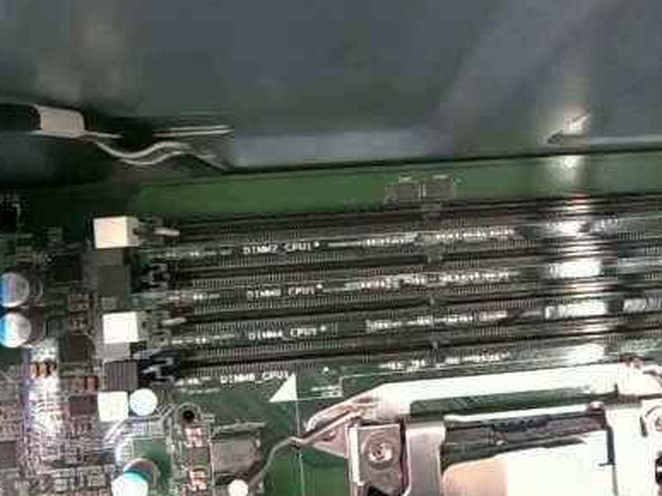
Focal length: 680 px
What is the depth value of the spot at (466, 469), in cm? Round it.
16 centimeters.
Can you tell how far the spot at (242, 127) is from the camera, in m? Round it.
0.14 meters.
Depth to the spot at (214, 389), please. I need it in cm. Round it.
16 centimeters.
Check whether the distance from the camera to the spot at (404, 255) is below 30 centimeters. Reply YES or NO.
YES.
